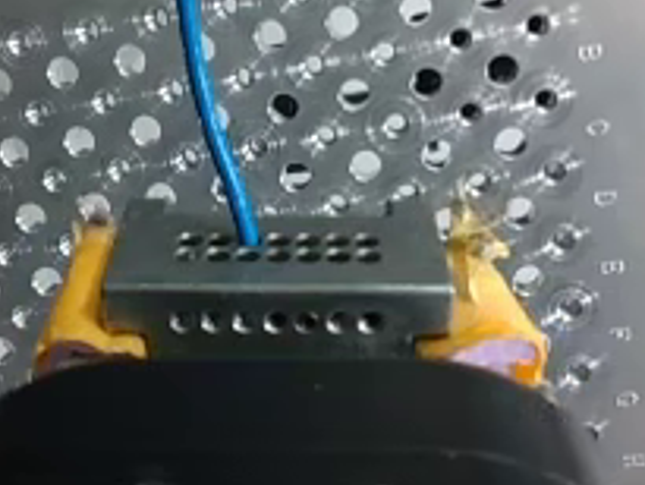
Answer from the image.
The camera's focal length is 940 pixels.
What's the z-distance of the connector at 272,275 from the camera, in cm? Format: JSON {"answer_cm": 11.6}
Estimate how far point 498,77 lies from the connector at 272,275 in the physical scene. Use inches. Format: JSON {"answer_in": 6.2}
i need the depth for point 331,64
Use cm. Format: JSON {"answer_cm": 25.7}
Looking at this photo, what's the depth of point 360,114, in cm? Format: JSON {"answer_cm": 26.1}
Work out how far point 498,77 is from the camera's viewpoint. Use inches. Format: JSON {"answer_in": 10.1}
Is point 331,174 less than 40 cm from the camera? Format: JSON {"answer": true}
